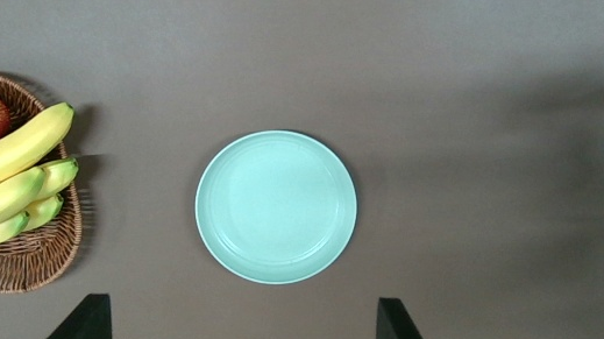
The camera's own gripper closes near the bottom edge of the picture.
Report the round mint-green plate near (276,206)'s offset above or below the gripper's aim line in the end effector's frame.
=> 1.7 inches down
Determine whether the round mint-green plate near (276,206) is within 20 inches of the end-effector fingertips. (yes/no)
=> Yes
